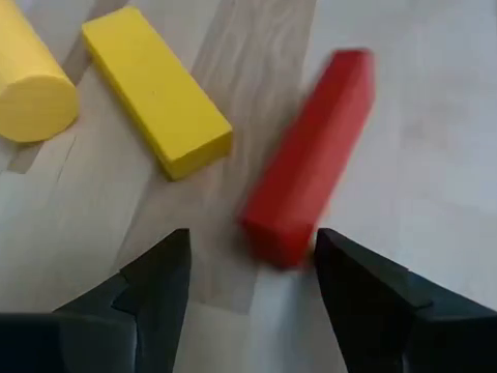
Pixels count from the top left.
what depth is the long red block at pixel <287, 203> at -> 9.8 centimetres
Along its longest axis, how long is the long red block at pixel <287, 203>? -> 8.1 centimetres
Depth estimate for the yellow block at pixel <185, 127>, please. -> 11.4 centimetres
